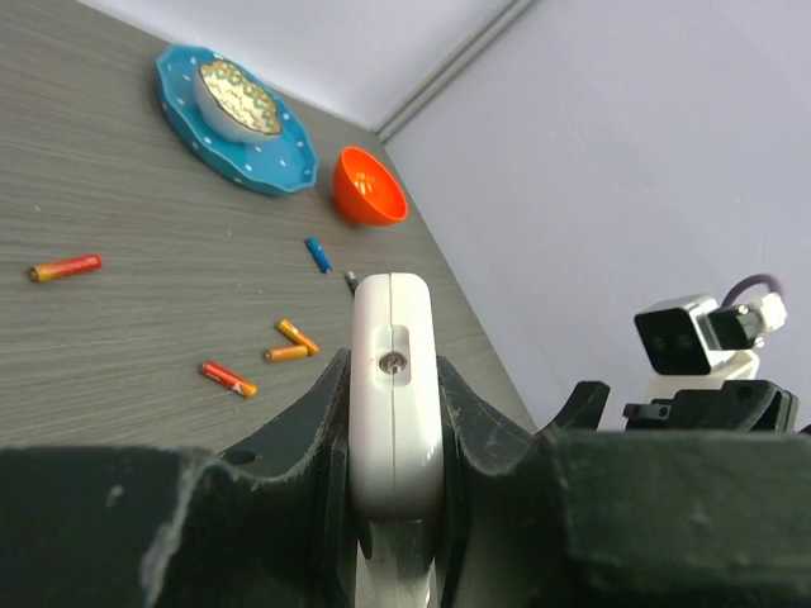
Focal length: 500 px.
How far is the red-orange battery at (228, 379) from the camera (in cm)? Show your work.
True span ≈ 4.2 cm
Edge pixels: (203, 365), (254, 393)
Apparent span = √((254 - 203)² + (393 - 365)²) = 58 px
Depth = focal length × true span / apparent span = 500 × 4.2 / 58 = 36.2 cm
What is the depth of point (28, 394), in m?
0.27
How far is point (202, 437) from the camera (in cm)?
33.2
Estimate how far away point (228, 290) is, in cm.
42.1
